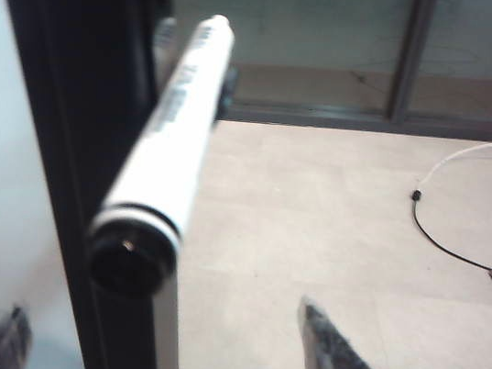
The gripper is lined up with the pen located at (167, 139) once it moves 0 centimeters to the right and 4 centimeters up.
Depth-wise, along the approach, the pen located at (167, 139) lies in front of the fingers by 1 centimeter.
